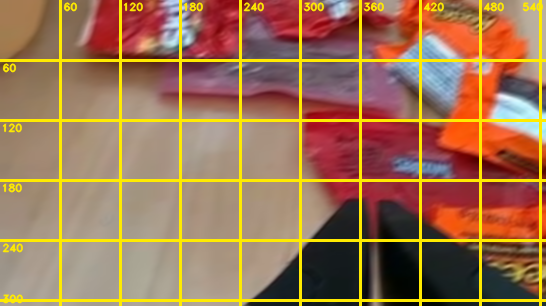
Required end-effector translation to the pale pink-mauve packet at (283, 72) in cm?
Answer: 3cm to the left, 0cm up and 14cm forward
